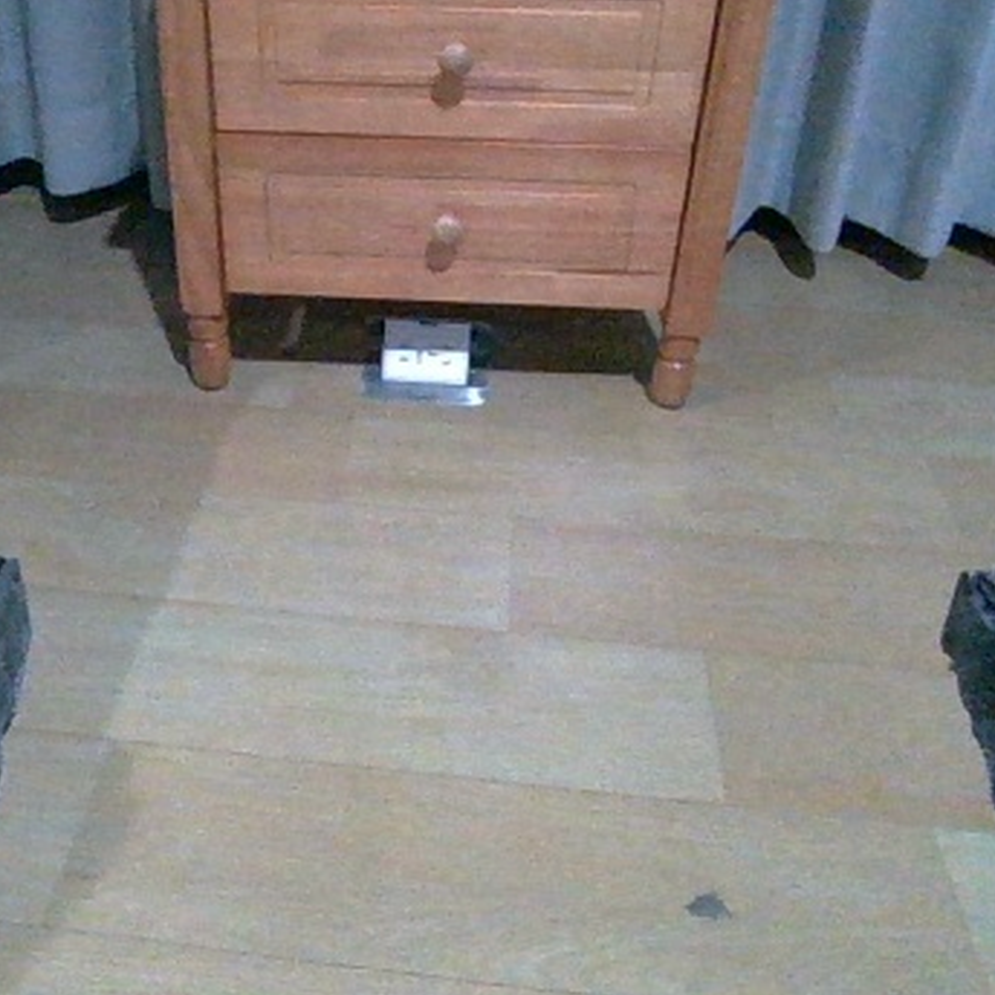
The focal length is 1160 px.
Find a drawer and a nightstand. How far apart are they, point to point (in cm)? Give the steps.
Drawer: at (336, 39), depth ≈ 86.0 cm
Nightstand: at (467, 10), depth ≈ 84.3 cm
Difference in the image plane ≈ 9.7 cm
Depth difference = 86.0 − 84.3 = 1.7 cm
Straight-line distance = √(difference in the image plane² + depth difference²) = √(9.7² + 1.7²) = 9.8 cm
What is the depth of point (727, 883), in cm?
63.4
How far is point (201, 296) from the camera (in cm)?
97.2
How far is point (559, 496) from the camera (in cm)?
93.5
